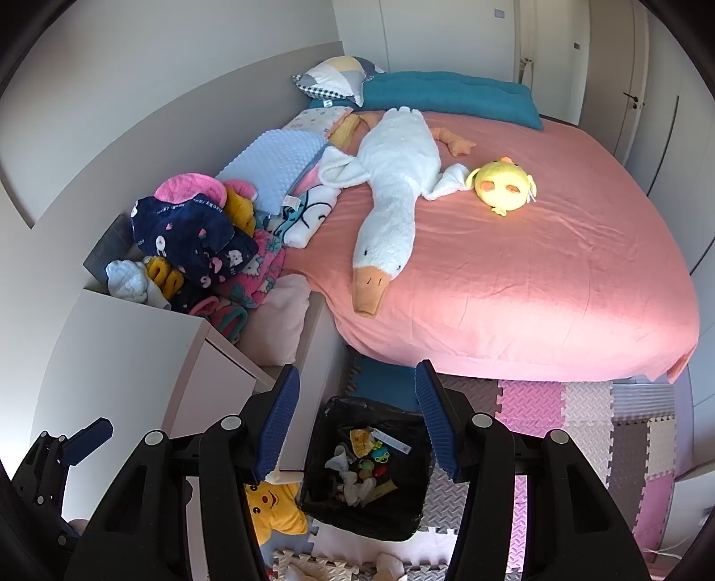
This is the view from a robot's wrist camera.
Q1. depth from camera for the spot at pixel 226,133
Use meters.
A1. around 0.822 meters

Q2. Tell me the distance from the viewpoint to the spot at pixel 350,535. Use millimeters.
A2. around 664 millimeters

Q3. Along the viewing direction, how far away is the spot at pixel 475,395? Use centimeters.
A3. around 87.2 centimeters

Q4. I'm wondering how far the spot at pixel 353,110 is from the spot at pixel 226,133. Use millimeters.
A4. around 783 millimeters

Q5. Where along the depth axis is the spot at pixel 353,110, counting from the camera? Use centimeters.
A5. around 127.2 centimeters

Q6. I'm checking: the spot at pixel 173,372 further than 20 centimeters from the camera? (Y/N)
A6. Y

